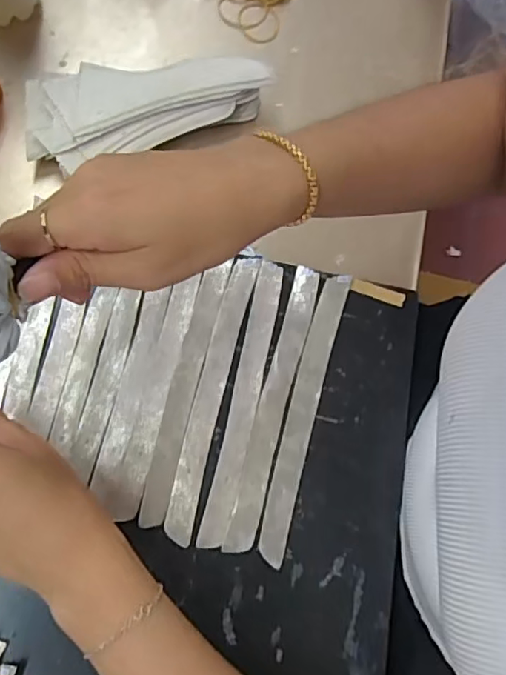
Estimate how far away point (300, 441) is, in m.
0.384
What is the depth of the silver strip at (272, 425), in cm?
39.1
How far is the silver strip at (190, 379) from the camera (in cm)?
38.9
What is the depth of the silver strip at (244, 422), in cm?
39.0
